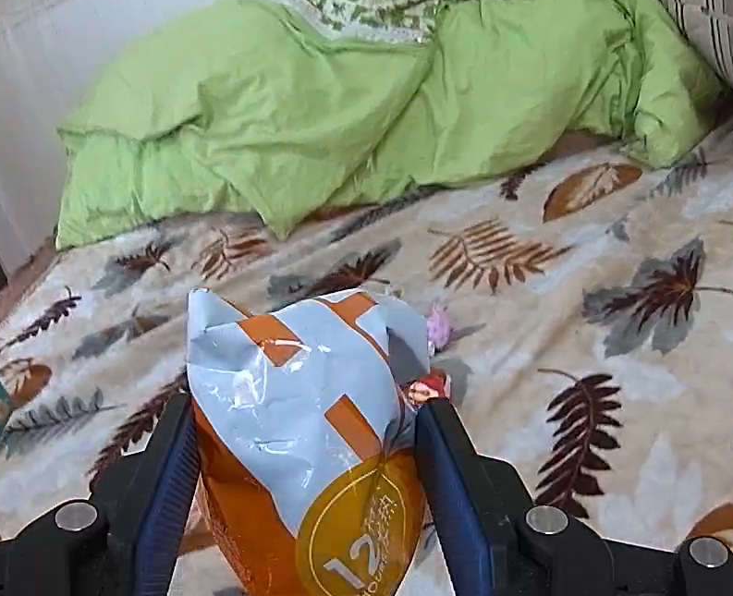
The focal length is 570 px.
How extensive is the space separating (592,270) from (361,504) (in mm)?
471

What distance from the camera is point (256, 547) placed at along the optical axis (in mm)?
98

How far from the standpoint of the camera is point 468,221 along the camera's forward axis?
69.0cm

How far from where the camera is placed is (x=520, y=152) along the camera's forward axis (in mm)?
756

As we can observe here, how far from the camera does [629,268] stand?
518 mm

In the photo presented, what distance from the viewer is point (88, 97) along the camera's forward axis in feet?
3.073

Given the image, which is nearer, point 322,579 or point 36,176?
point 322,579

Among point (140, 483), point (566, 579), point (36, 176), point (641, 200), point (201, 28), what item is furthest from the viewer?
point (36, 176)

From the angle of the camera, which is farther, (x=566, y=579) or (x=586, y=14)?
(x=586, y=14)

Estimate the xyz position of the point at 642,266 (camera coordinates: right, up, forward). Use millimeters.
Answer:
(276, 27, 519)

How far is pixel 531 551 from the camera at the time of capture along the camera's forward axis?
0.243 ft

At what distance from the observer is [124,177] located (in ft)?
2.764

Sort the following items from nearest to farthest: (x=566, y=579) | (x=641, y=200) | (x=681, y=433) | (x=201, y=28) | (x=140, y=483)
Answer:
(x=566, y=579) < (x=140, y=483) < (x=681, y=433) < (x=641, y=200) < (x=201, y=28)

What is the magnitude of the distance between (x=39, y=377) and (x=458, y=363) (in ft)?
1.595

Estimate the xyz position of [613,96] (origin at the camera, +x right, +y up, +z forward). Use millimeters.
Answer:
(376, 291, 754)

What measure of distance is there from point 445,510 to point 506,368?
37.6 cm

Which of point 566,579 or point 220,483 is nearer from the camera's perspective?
point 566,579

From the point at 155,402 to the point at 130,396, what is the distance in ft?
0.140

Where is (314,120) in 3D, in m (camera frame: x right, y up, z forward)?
(-0.070, 0.246, 0.761)

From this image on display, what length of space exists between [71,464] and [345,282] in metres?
0.352

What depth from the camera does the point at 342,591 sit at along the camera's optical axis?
98mm

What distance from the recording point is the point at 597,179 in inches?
27.32

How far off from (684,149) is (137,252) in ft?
2.660
